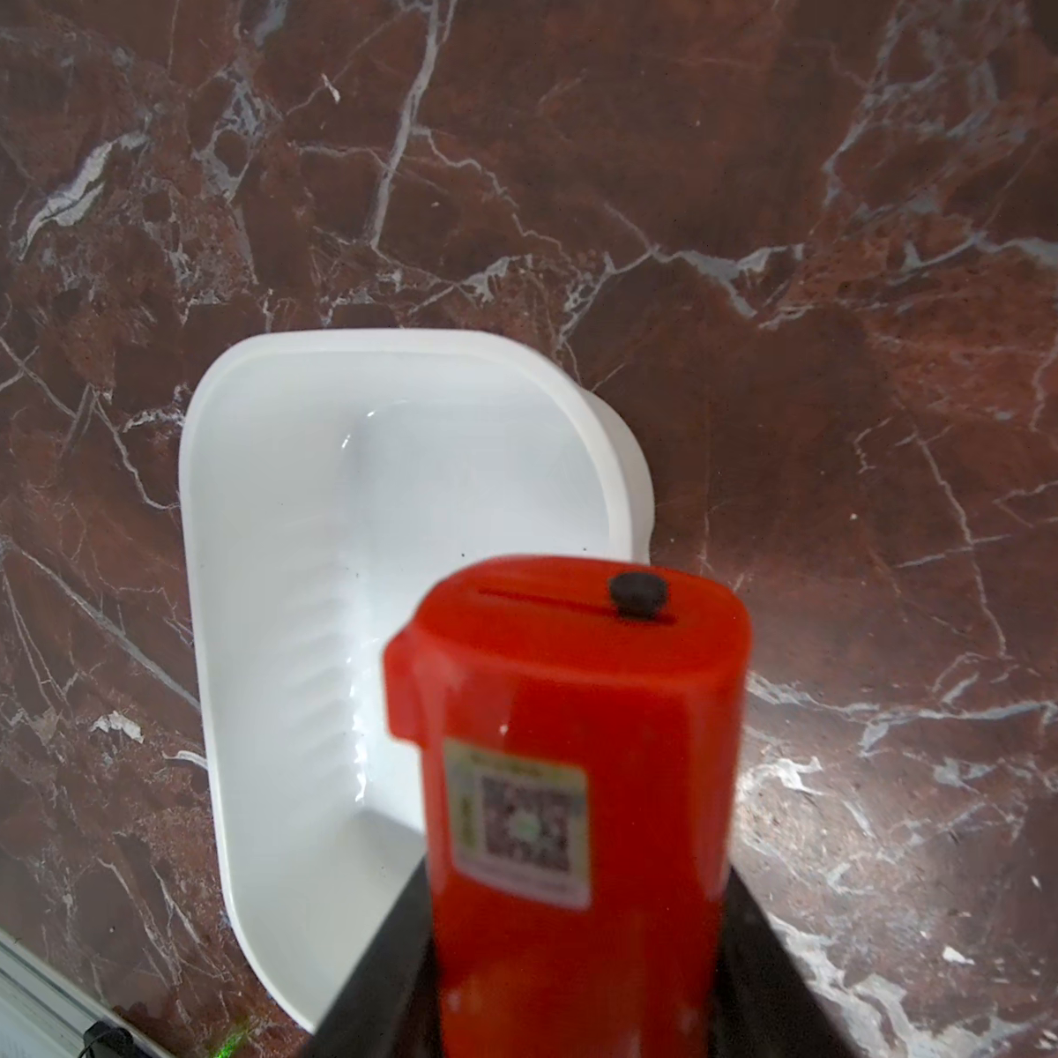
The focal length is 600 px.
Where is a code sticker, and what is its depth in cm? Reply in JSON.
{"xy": [514, 799], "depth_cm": 5.8}
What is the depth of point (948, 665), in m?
0.18
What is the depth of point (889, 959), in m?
0.20
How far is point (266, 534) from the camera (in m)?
0.23
